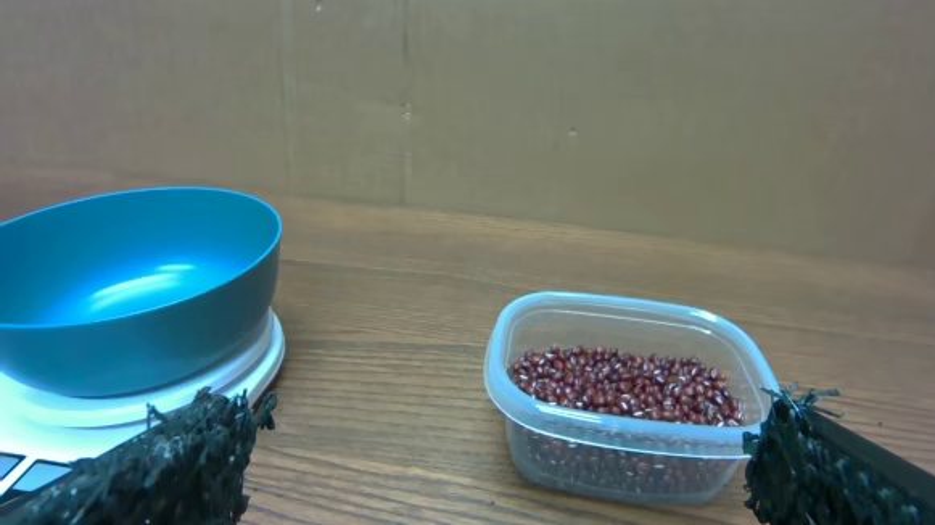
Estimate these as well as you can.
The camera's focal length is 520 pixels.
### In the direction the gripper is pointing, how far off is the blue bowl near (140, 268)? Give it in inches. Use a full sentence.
In the gripper's forward direction, the gap from the tips to the blue bowl near (140, 268) measures 10.1 in.

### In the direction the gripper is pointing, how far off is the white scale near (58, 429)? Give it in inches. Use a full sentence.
In the gripper's forward direction, the gap from the tips to the white scale near (58, 429) measures 5.2 in.

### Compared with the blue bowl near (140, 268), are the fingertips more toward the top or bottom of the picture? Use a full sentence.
The fingertips are closer to the bottom edge than the blue bowl near (140, 268).

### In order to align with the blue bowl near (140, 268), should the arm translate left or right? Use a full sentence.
In this image, the blue bowl near (140, 268) sits on the gripper's left.

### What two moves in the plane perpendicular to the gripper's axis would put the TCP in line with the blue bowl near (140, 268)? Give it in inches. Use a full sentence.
To line the gripper up with the blue bowl near (140, 268) in its own frame, it should move 10.6 in left and 4.3 in down.

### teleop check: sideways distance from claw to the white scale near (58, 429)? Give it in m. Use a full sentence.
The left/right displacement of the white scale near (58, 429) relative to the tool tip is 0.240 m left.

